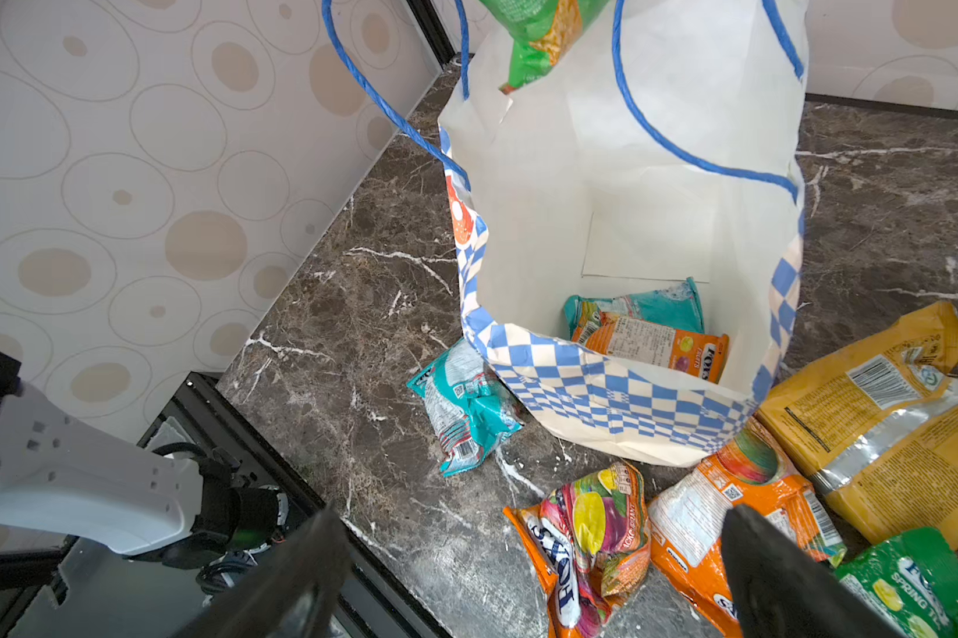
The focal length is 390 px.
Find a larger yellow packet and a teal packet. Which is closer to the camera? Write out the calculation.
Larger yellow packet: pixel (918, 446), depth ≈ 31.0 cm
Teal packet: pixel (472, 407), depth ≈ 42.4 cm
Compare the depths: 31.0 < 42.4
Answer: larger yellow packet
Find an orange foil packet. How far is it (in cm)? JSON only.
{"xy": [627, 337], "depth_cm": 39.6}
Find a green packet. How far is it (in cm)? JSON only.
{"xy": [906, 577], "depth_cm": 27.1}
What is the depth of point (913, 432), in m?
0.316
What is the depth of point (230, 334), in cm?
66.9
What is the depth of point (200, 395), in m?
0.612
